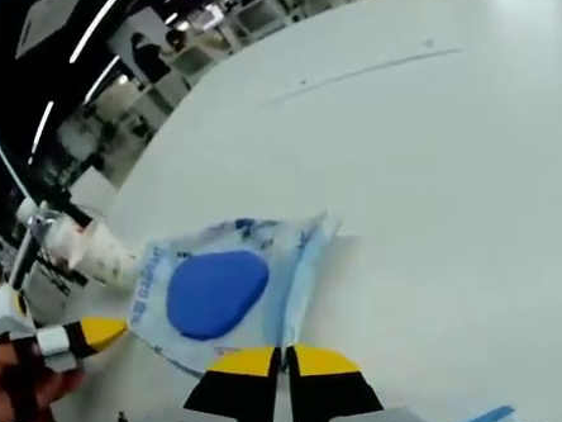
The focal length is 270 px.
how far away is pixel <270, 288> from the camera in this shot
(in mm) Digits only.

159

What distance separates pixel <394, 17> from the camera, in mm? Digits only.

397

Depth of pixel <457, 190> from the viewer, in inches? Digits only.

5.9

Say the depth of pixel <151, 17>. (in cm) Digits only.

299.5

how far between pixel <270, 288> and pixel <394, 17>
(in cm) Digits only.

54.7

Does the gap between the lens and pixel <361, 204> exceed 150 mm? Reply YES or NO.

YES

